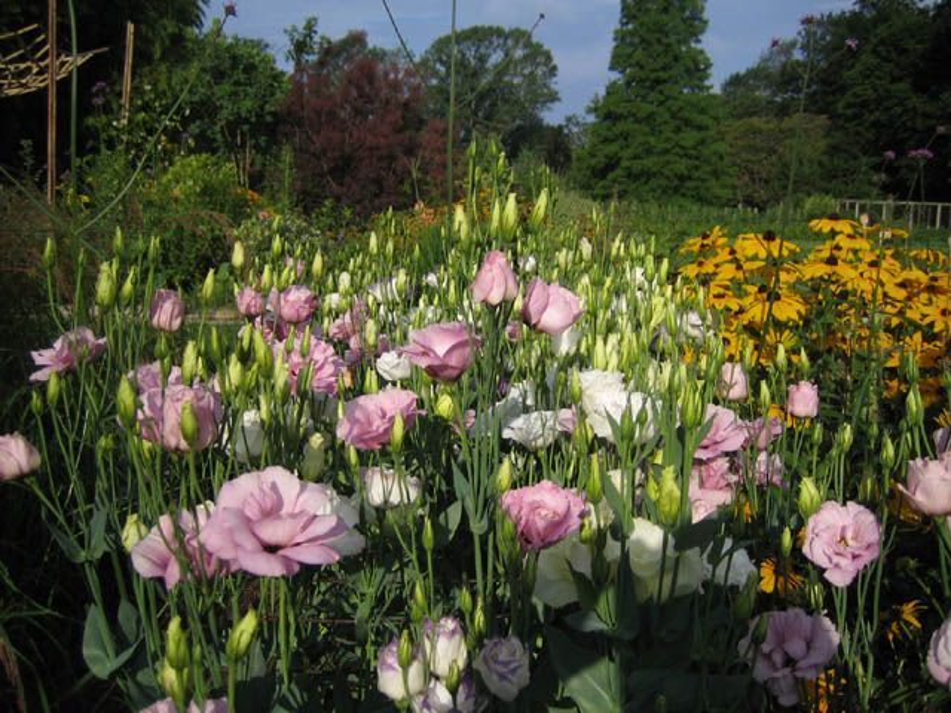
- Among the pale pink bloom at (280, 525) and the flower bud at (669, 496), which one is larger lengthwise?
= pale pink bloom
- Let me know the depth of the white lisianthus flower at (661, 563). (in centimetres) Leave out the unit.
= 68.3
